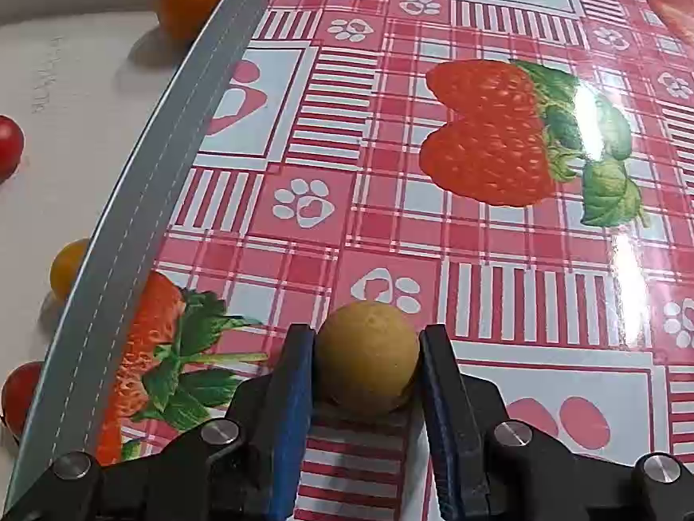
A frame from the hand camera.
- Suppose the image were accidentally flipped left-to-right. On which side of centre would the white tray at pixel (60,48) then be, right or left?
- Right.
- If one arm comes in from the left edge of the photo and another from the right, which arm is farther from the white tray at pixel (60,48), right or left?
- Right.
